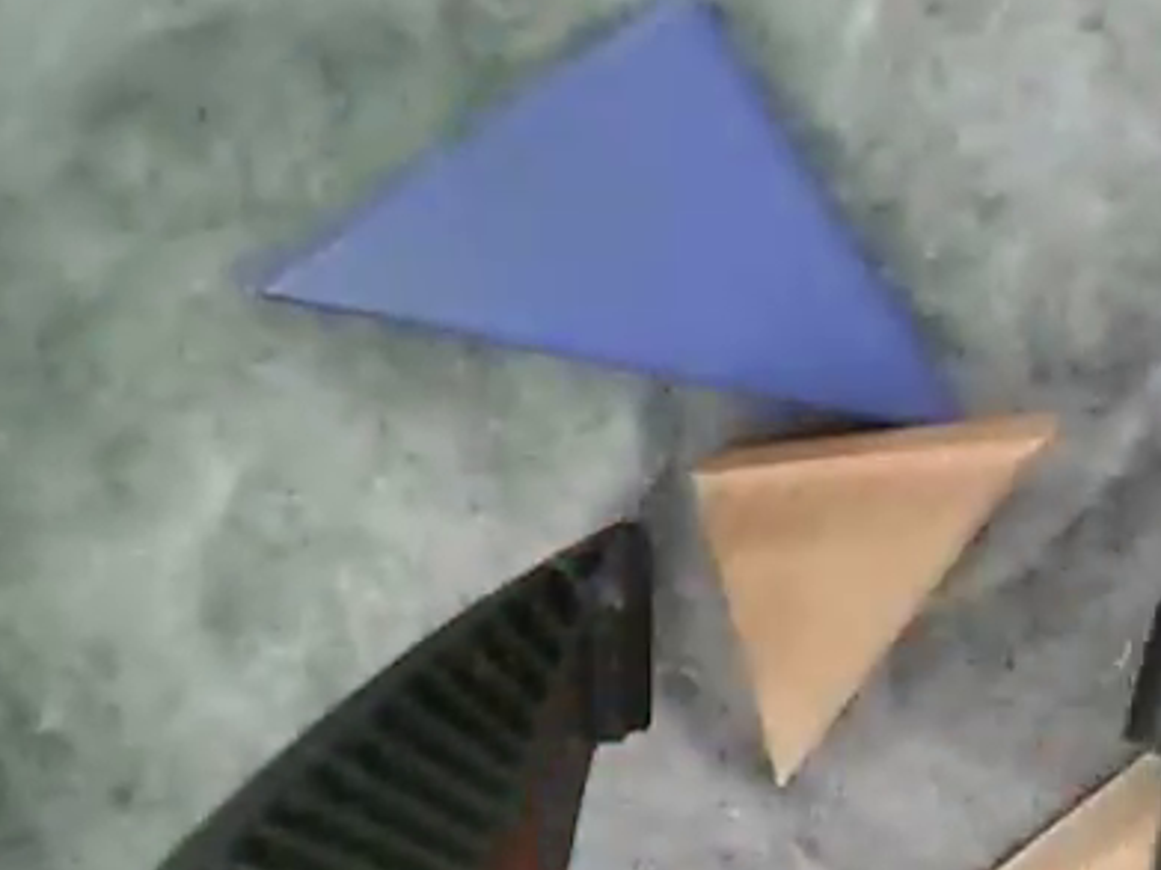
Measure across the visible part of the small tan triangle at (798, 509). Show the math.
Actual size ≈ 2.3 cm
Edges: (726, 452), (922, 606)
Apparent size = √((922 - 726)² + (606 - 452)²) = 249 px
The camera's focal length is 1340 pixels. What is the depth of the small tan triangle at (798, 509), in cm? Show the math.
Depth = focal length × actual size / apparent size = 1340 × 2.3 / 249 = 12.4 cm
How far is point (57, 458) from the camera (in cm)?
13.1
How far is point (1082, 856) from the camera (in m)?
0.134
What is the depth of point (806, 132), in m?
0.124
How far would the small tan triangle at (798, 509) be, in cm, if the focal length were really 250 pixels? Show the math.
Depth = focal length × actual size / apparent size = 250 × 2.3 / 249 = 2.3 cm
